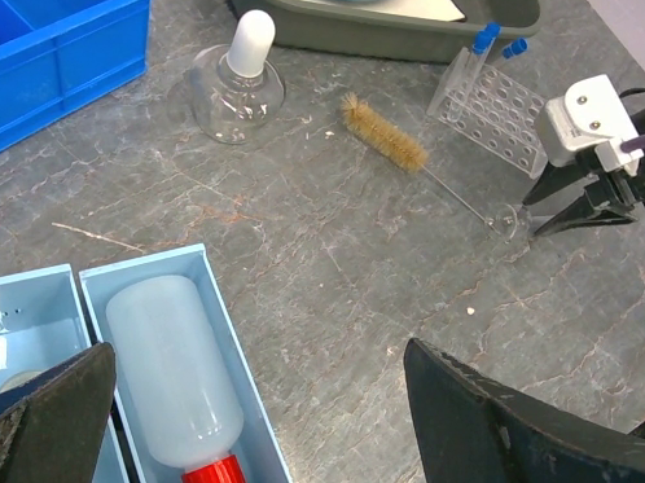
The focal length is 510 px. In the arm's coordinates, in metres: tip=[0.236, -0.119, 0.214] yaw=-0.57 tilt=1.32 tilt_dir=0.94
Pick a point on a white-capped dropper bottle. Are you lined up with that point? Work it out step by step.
White-capped dropper bottle: pixel (236, 87)
Where the gripper would land, going straight down: (196, 434)
Offset right in the image ≈ 0.015 m
Offset up in the image ≈ 0.257 m
Image right, in the arm's axes = (cos(yaw), sin(yaw)) = (cos(-0.57), sin(-0.57)) = (0.842, -0.540)
Image up, in the arm's axes = (-sin(yaw), cos(yaw)) = (0.540, 0.842)
Move = offset right × image right + offset up × image up = 0.015 × (0.842, -0.540) + 0.257 × (0.540, 0.842) = (0.151, 0.208) m
Target = tip + move = (0.236, -0.119) + (0.151, 0.208) = (0.387, 0.089) m
Distance to move = √(0.151² + 0.208²) = 0.257 m
Lined up (within 0.02 m)? 0.257 ≥ 0.02, so no
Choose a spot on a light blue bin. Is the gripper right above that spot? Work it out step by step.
Light blue bin: pixel (0, 328)
Where the gripper would land, going straight down: (196, 434)
Offset right in the image ≈ -0.121 m
Offset up in the image ≈ 0.064 m
Image right, in the arm's axes = (cos(yaw), sin(yaw)) = (cos(-0.57), sin(-0.57)) = (0.842, -0.540)
Image up, in the arm's axes = (-sin(yaw), cos(yaw)) = (0.540, 0.842)
Move = offset right × image right + offset up × image up = -0.121 × (0.842, -0.540) + 0.064 × (0.540, 0.842) = (-0.067, 0.119) m
Target = tip + move = (0.236, -0.119) + (-0.067, 0.119) = (0.169, 0.000) m
Distance to move = √((-0.067)² + 0.119²) = 0.137 m
Lined up (within 0.02 m)? 0.137 ≥ 0.02, so no
